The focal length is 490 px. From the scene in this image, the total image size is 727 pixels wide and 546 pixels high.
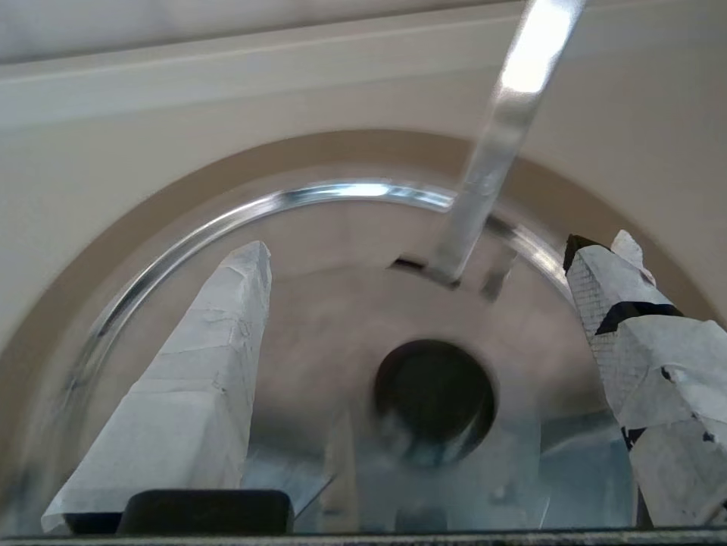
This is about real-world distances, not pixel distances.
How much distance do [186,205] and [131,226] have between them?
2.9 cm

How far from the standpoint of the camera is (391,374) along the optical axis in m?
0.203

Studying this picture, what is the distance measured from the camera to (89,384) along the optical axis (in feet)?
0.688

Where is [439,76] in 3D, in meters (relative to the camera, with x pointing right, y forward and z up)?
(0.045, 0.284, 0.115)

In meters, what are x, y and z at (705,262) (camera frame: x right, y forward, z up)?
(0.159, 0.218, 0.005)

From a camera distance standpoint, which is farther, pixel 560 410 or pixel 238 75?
pixel 238 75

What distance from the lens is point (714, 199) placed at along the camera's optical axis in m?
0.235

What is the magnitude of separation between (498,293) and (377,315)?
57mm

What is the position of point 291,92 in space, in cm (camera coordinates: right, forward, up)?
(-4.2, 28.8, 10.6)

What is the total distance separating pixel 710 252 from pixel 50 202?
33.5 centimetres

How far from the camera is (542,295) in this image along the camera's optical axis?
223 millimetres

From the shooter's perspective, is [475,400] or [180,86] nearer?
[475,400]

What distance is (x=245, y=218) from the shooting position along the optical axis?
24.4 centimetres

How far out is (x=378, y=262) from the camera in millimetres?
234

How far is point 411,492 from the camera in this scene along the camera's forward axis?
0.185m

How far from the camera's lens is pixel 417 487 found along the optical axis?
0.610 ft

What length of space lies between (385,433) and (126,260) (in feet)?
0.484

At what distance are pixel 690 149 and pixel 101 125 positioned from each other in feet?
1.083

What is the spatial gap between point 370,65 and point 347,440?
0.668ft

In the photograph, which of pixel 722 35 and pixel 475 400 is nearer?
pixel 475 400

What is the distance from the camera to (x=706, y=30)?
280mm
